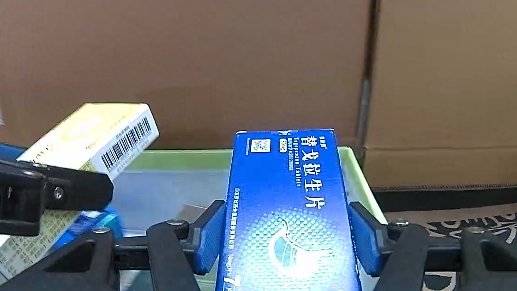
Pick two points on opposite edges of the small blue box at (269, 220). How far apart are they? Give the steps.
Actual size: about 3.8 cm
Opposite edges: (225, 220), (348, 220)
Size in pixels = 348 - 225 = 123 px
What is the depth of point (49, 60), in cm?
24.6
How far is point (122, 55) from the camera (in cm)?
26.0
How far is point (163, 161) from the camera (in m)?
0.292
